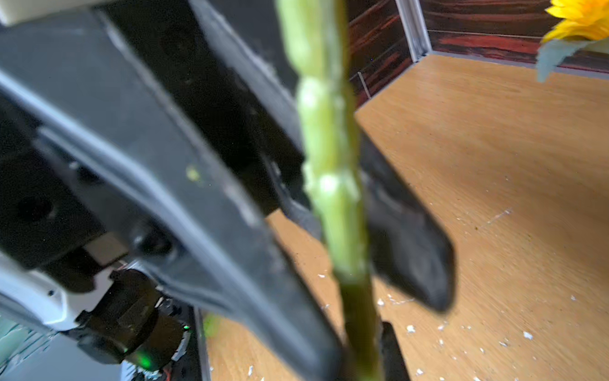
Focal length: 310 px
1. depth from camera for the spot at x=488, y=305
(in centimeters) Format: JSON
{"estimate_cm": 31.1}
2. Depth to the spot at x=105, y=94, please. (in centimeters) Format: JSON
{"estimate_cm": 6.2}
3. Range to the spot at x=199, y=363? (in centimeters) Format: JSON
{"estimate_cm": 47.0}
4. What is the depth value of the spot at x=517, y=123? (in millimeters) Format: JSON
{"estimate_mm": 443}
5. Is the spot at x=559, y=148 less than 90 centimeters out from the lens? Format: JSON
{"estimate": true}
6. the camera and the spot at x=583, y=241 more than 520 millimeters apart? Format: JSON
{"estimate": false}
